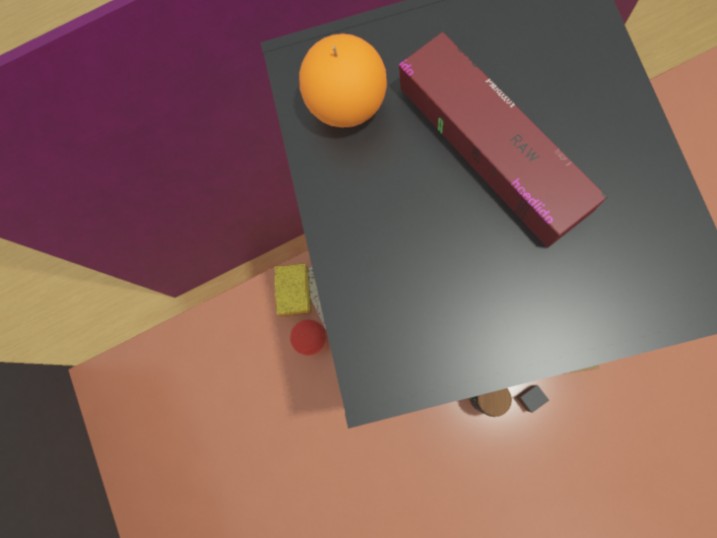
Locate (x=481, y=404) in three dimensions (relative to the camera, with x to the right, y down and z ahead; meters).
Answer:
(0.213, 0.236, 0.837)

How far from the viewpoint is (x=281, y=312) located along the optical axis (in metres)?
1.039

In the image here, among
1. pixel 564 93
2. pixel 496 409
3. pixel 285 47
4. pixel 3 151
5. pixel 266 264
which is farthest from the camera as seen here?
pixel 266 264

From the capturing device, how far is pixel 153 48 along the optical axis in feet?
2.824

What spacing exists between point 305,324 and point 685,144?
0.913 m

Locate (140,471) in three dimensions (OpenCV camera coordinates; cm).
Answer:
(-46.0, 42.8, 103.6)

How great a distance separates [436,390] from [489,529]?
71.1cm

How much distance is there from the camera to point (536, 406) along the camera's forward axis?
35.94 inches

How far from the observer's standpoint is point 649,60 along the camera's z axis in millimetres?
1896

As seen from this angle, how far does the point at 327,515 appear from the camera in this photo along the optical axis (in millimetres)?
967

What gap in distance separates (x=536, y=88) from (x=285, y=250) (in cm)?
155.5

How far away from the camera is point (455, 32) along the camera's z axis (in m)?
0.444

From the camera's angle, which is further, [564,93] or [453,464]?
[453,464]

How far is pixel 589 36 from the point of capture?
42.6 cm

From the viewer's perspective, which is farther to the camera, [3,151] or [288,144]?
[3,151]

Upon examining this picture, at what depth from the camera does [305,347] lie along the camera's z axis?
987mm

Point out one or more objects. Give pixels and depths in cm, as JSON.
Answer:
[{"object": "jar", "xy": [492, 402], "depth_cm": 83.5}, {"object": "box", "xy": [498, 140], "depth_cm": 37.6}, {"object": "sponge", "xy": [293, 290], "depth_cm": 104.7}, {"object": "block", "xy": [532, 398], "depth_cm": 91.7}]

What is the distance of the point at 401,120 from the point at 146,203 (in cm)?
102.2
